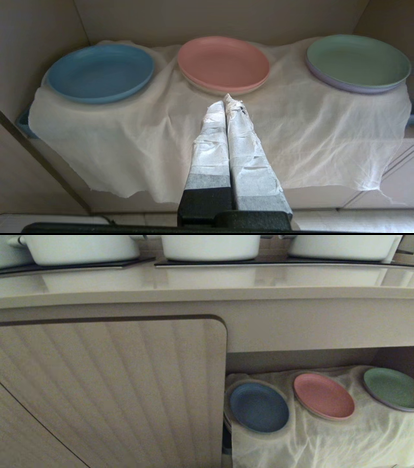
Work out how far the point at [23, 188] is from the camera's viewpoint.
A. 303 millimeters B. 476 millimeters
B
Work out how far the blue plate at [100, 71] is from the camera's viewpoint.
A. 207 millimeters B. 438 millimeters C. 931 millimeters
B
Work out how far the green plate at [357, 60] is from the camera's viewpoint.
A. 985 millimeters B. 476 millimeters C. 331 millimeters D. 685 millimeters
B
Work out how far the pink plate at [224, 62] is from the camera's viewpoint.
A. 692 millimeters B. 1034 millimeters C. 463 millimeters
C
Work out how far the point at [339, 88] is from the camera's viewpoint.
A. 409 millimeters B. 1130 millimeters C. 680 millimeters
A
Work out how far the point at [341, 30] is from the camera's viewpoint.
A. 1045 millimeters B. 603 millimeters C. 200 millimeters D. 348 millimeters
B
Under 200 millimeters from the camera, the point at [47, 18]?
A. No B. Yes
A
How far would I have to move to get from the green plate at [357, 60] to the pink plate at [224, 62] in a straight line?
A. 944 millimeters B. 540 millimeters C. 309 millimeters
C
